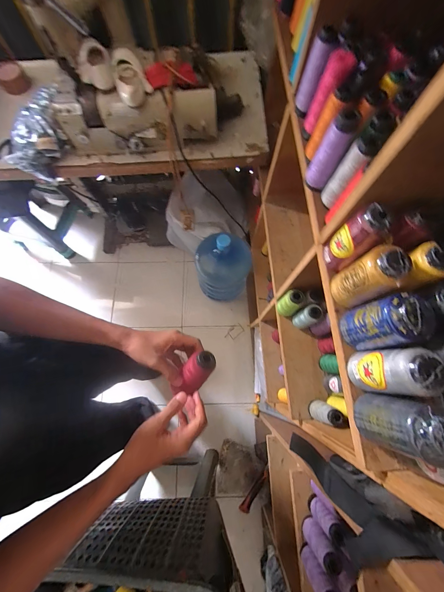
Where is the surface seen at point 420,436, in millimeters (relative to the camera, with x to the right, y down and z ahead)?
(179, 127, 214)

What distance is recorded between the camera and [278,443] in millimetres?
847

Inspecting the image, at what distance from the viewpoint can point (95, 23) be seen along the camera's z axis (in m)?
0.61

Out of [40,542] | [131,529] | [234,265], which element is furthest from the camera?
[234,265]

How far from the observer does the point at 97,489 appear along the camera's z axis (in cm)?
29.9

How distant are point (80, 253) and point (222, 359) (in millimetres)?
1037

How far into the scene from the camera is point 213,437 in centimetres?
116.2

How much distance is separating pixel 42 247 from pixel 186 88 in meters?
1.17

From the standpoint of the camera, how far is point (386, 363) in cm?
25.9

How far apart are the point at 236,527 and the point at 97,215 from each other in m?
1.84

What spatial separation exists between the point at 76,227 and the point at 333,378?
1507 millimetres

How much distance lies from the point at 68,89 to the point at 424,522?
115.2 centimetres

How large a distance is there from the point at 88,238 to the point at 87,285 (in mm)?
279

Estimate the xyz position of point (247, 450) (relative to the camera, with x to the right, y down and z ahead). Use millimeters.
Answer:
(119, 724, 1112)

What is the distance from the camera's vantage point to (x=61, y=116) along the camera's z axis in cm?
67.9

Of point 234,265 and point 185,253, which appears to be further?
point 185,253

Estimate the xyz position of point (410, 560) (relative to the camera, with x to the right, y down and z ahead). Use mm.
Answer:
(220, 308, 277)

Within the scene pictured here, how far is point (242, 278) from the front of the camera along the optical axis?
1.11 metres

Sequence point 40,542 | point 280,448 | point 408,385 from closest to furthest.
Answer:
1. point 408,385
2. point 40,542
3. point 280,448

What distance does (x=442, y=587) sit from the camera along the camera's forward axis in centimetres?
24.4

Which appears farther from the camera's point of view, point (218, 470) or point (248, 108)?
point (218, 470)

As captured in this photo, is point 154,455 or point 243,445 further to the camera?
point 243,445

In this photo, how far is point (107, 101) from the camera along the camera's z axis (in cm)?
66.4
